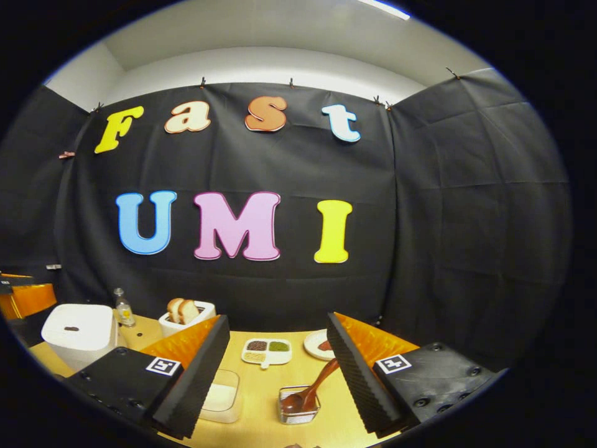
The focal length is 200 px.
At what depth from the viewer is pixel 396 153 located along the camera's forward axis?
0.96m

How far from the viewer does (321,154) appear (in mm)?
862

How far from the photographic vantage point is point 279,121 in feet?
2.72

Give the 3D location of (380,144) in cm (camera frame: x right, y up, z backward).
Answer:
(46.9, 50.2, -95.6)

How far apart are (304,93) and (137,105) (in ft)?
3.11

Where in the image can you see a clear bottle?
(124, 309)

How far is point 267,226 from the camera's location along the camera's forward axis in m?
0.78

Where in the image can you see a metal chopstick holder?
(300,418)

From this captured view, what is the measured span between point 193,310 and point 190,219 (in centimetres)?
41.4

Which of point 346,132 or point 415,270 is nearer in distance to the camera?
point 415,270

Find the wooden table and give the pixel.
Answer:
(263,379)

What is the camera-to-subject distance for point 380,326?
2.848 feet

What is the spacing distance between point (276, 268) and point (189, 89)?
1.17 meters

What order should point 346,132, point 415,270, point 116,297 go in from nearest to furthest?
point 116,297
point 415,270
point 346,132

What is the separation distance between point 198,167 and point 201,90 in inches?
21.93

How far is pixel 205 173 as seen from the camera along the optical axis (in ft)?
2.43

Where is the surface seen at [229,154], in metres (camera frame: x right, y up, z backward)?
(-0.289, 0.340, -0.763)

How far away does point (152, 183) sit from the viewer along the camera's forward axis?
2.228ft

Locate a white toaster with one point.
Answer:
(173, 328)

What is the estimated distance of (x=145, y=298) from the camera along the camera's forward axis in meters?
0.64

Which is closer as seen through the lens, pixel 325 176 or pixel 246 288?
pixel 246 288
